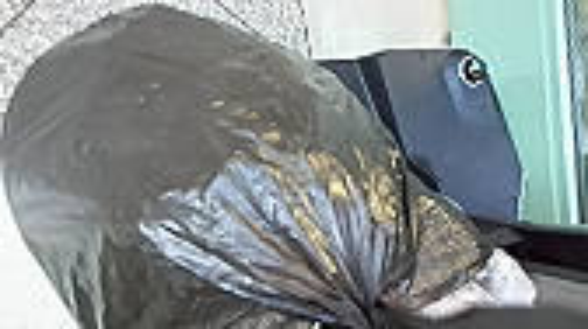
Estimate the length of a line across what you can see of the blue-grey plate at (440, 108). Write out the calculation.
Physical size ≈ 36.2 cm
Edge pixels: (388, 49), (520, 199)
Apparent size = √((520 − 388)² + (199 − 49)²) = 200 px
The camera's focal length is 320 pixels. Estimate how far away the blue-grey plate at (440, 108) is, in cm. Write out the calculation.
Depth = focal length × physical size ÷ apparent size = 320 × 36.2 ÷ 200 = 57.9 cm
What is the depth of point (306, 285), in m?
0.115
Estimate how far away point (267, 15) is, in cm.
78.6
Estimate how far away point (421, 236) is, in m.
0.138
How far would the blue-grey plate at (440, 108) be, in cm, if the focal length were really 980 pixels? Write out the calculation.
Depth = focal length × physical size ÷ apparent size = 980 × 36.2 ÷ 200 = 177.4 cm
